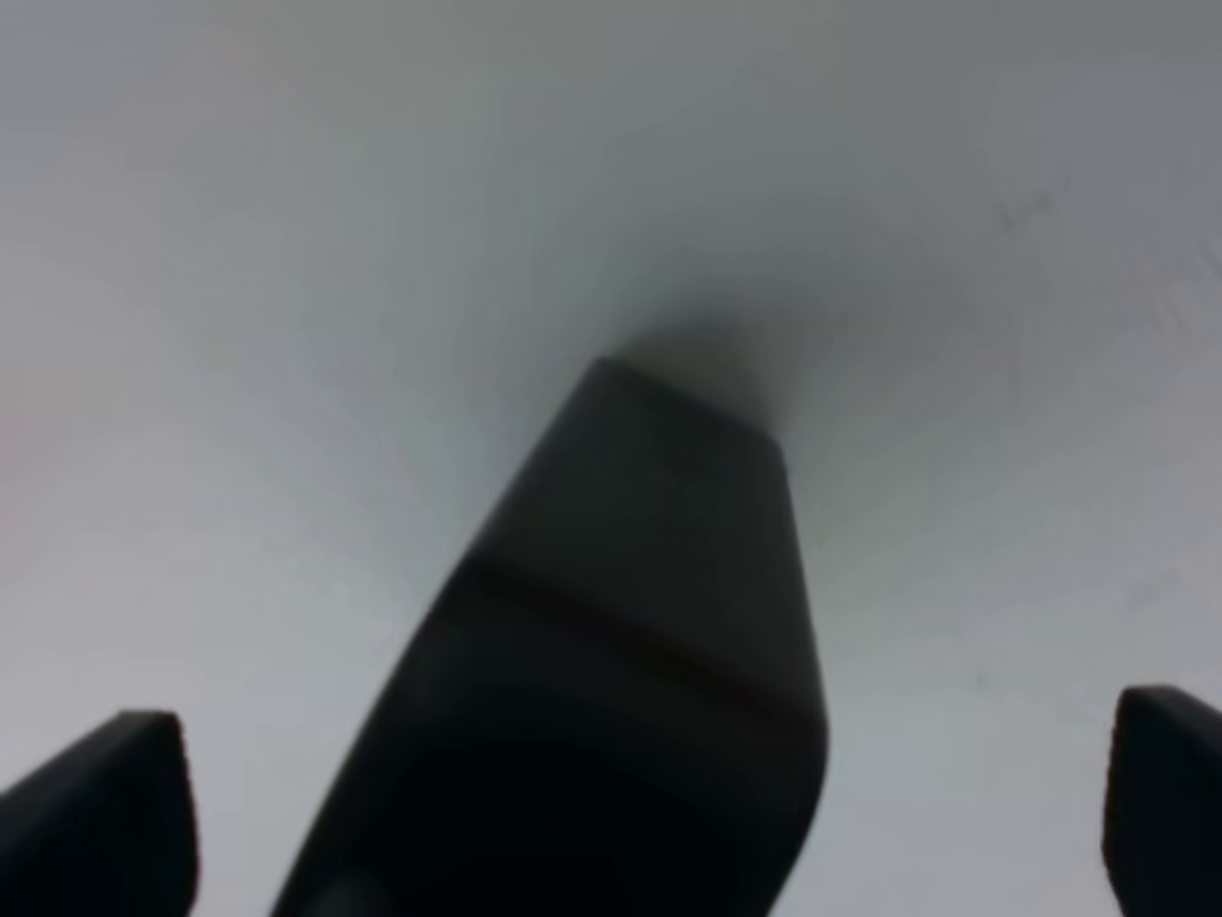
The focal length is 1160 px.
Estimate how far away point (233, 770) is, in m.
0.209
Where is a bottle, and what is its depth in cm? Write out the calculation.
Position in the image: (631, 631)
Endpoints: (423, 624), (809, 825)
Apparent span = sqrt((809 - 423)^2 + (825 - 624)^2) = 435 px
Real span ≈ 3.4 cm
Distance = focal length * real span / apparent span = 1160 * 3.4 / 435 = 9.1 cm
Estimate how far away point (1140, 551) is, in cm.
18.8
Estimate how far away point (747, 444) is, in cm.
17.2
